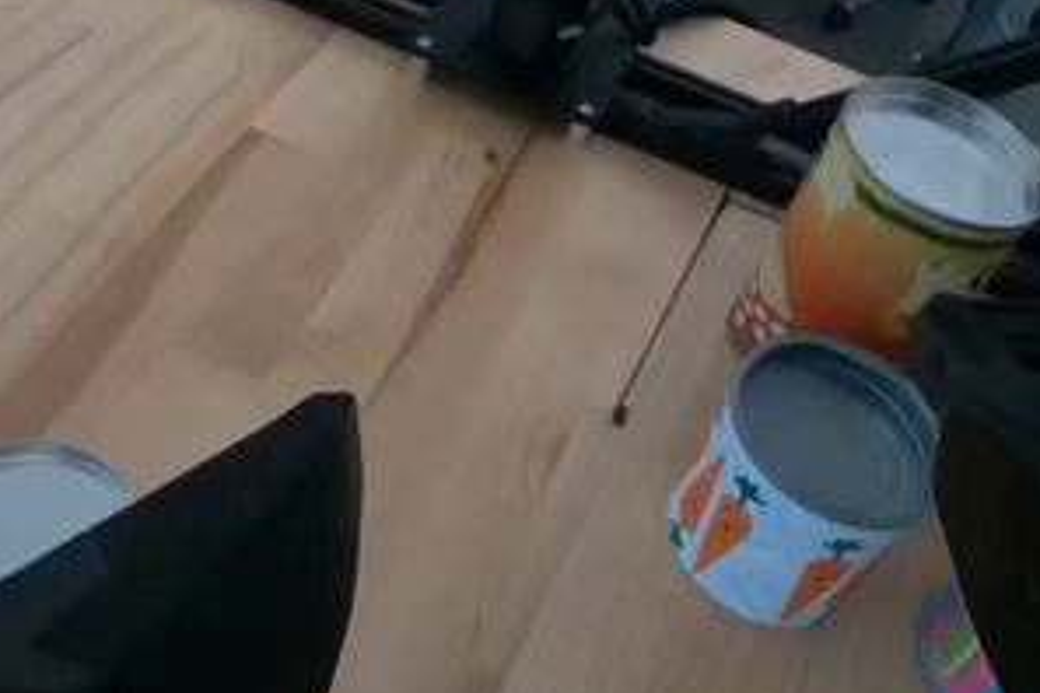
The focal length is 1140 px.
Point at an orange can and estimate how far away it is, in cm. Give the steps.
Location: (912, 204)
Edge pixels: (809, 172), (988, 269)
Apparent size = √((988 - 809)² + (269 - 172)²) = 204 px
True size ≈ 6.1 cm
Depth = focal length × true size / apparent size = 1140 × 6.1 / 204 = 34.1 cm
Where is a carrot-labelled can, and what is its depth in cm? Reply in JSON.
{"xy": [800, 481], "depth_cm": 30.2}
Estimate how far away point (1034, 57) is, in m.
0.62
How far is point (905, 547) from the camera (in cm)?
37.0
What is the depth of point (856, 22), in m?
2.72
